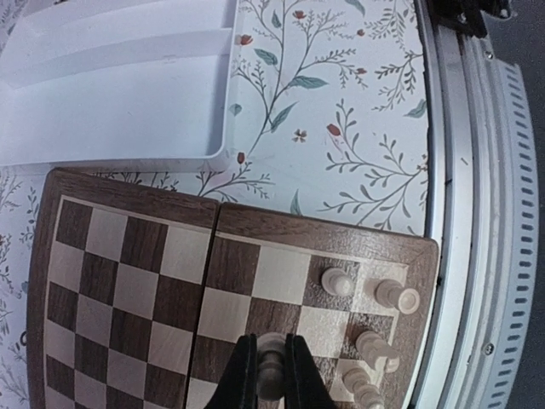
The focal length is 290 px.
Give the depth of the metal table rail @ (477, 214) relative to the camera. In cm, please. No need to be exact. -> About 19 centimeters.
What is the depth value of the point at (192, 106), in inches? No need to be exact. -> About 8 inches.
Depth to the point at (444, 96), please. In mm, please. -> About 208 millimeters.
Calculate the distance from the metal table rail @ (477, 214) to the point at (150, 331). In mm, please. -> About 253 millimeters.
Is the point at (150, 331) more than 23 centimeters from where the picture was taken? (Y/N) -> N.
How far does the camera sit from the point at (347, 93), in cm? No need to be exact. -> About 21 centimeters.
